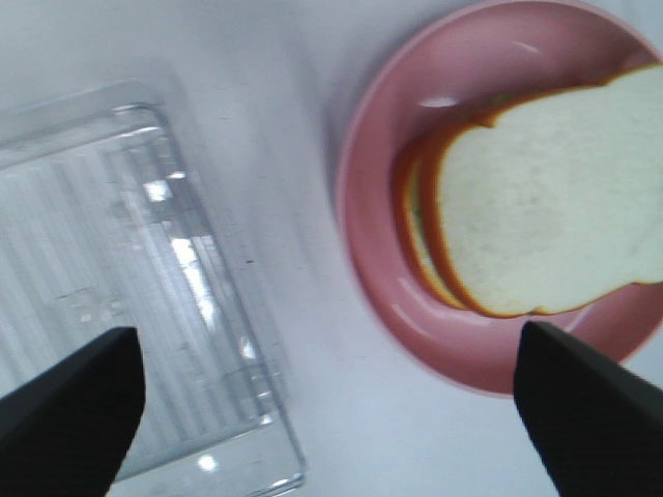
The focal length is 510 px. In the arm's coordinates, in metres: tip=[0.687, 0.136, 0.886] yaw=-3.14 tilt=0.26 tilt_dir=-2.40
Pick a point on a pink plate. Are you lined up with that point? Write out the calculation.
Pink plate: pixel (372, 227)
Spot straight below the gripper: (268, 231)
Error right in the picture: about 0.054 m
Error up in the picture: about 0.002 m
Picture right, in the arm's axes = (cos(yaw), sin(yaw)) = (cos(-3.14), sin(-3.14)) = (-1.000, -0.002)
Picture up, in the arm's axes = (-sin(yaw), cos(yaw)) = (0.002, -1.000)
Move = error right * picture right + error up * picture up = 0.054 * (-1.000, -0.002) + 0.002 * (0.002, -1.000) = (-0.054, -0.002) m
New position = tip + move = (0.687, 0.136) + (-0.054, -0.002) = (0.633, 0.134) m
Length of the move = sqrt((-0.054)^2 + (-0.002)^2) = 0.054 m
Lined up (within 0.02 m)? 0.054 >= 0.02, so no
